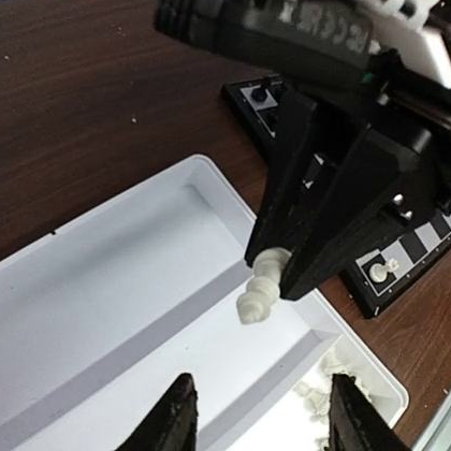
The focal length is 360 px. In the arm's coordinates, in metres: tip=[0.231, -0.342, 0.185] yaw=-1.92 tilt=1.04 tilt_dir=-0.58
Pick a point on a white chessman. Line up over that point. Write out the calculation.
White chessman: at (261, 293)
Where the gripper would land: (179, 398)
Offset right in the image: about 0.006 m
Offset up in the image: about 0.036 m
Image right, in the arm's axes = (cos(yaw), sin(yaw)) = (cos(-1.92), sin(-1.92)) = (-0.342, -0.940)
Image up, in the arm's axes = (-sin(yaw), cos(yaw)) = (0.940, -0.342)
Move = offset right * image right + offset up * image up = 0.006 * (-0.342, -0.940) + 0.036 * (0.940, -0.342) = (0.032, -0.018) m
Goal = tip + move = (0.231, -0.342) + (0.032, -0.018) = (0.263, -0.360) m
Distance to move = sqrt(0.032^2 + (-0.018)^2) = 0.037 m
Lined up before moving (within 0.02 m)? 0.037 >= 0.02, so no
